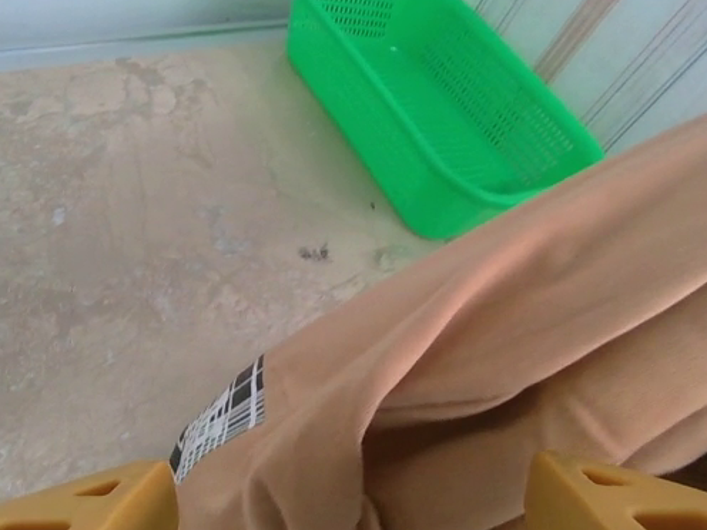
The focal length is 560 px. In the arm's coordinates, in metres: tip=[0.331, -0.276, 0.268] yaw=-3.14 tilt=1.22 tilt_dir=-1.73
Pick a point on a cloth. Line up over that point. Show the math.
Cloth: pixel (596, 324)
Going straight down, the gripper lands at: (329, 495)
Offset right in the picture ≈ 0.029 m
Offset up in the picture ≈ 0.017 m
Picture right, in the arm's axes = (cos(yaw), sin(yaw)) = (cos(-3.14), sin(-3.14)) = (-1.000, -0.002)
Picture up, in the arm's axes = (-sin(yaw), cos(yaw)) = (0.002, -1.000)
Move = offset right * picture right + offset up * picture up = 0.029 * (-1.000, -0.002) + 0.017 * (0.002, -1.000) = (-0.029, -0.017) m
Goal = tip + move = (0.331, -0.276) + (-0.029, -0.017) = (0.302, -0.293) m
Distance to move = sqrt((-0.029)^2 + (-0.017)^2) = 0.034 m
Already lined up (within 0.02 m)? 0.034 >= 0.02, so no
